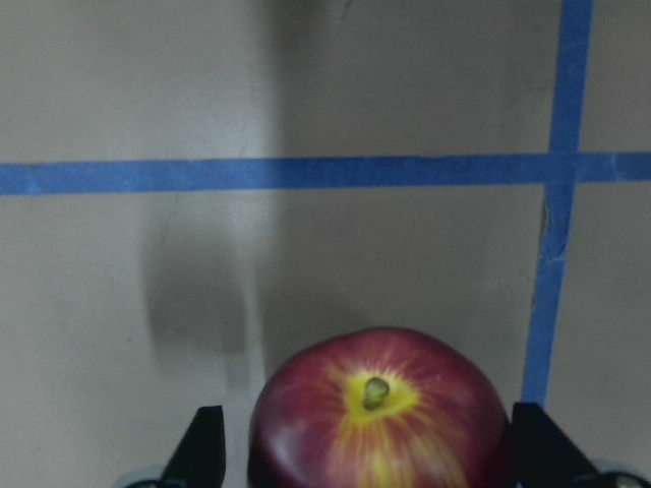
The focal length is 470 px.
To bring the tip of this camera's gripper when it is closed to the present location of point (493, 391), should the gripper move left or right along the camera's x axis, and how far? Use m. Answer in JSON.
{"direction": "right", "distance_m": 0.044}

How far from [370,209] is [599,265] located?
0.280 ft

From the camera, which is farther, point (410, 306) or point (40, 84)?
point (410, 306)

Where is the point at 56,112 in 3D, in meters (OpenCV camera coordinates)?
(-0.081, -0.040, 0.141)

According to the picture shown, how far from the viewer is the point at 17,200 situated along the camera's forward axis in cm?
14.7

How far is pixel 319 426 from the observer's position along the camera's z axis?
0.449 feet

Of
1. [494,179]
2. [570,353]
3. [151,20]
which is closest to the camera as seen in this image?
[151,20]

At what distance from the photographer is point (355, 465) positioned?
0.128 meters

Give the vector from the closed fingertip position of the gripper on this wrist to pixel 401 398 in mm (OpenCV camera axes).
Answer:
(10, -12, -18)

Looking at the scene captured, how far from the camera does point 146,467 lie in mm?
177

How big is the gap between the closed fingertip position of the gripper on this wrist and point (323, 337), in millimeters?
30

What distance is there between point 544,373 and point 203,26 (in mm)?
168

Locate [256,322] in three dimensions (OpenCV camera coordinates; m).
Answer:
(-0.025, 0.027, 0.164)

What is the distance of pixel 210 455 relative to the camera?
129 millimetres

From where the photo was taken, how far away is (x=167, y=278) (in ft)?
0.517

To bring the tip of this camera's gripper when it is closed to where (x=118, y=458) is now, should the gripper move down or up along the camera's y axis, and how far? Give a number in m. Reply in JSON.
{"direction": "down", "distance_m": 0.022}

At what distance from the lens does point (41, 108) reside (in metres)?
0.140

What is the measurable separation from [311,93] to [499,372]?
4.79 inches

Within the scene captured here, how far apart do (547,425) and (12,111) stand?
0.581 ft

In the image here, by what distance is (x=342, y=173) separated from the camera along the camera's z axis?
15.2 centimetres

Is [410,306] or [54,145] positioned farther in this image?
[410,306]

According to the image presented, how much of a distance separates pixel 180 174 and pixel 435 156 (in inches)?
3.21

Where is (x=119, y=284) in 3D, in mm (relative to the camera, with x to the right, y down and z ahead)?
(-69, 13, 157)

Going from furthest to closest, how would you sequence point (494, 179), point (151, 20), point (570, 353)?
point (570, 353), point (494, 179), point (151, 20)

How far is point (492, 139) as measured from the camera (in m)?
0.152

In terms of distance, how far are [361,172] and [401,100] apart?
0.083ft
